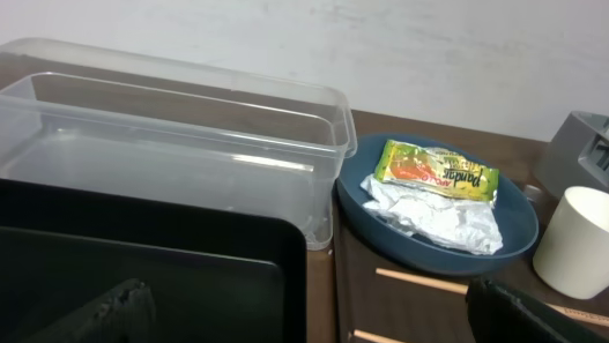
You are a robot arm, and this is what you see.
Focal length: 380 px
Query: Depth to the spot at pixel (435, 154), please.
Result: 44.5 centimeters.
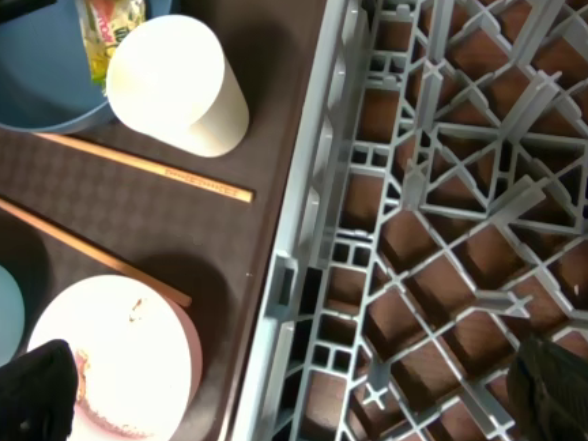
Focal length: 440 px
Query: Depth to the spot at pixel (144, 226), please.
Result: 34.3 centimeters.
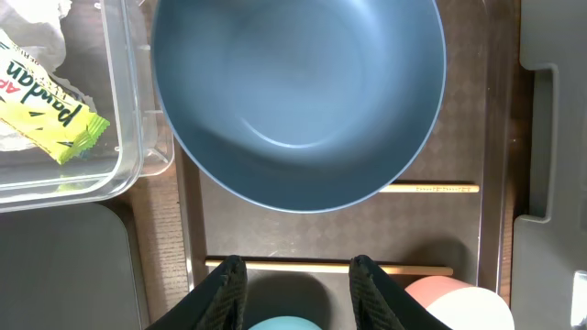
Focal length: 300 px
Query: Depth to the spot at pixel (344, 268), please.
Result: 27.5 centimeters.
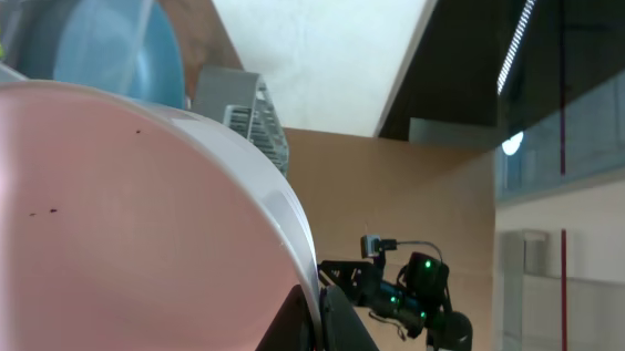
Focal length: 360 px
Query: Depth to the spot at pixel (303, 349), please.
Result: 6.4 centimeters.
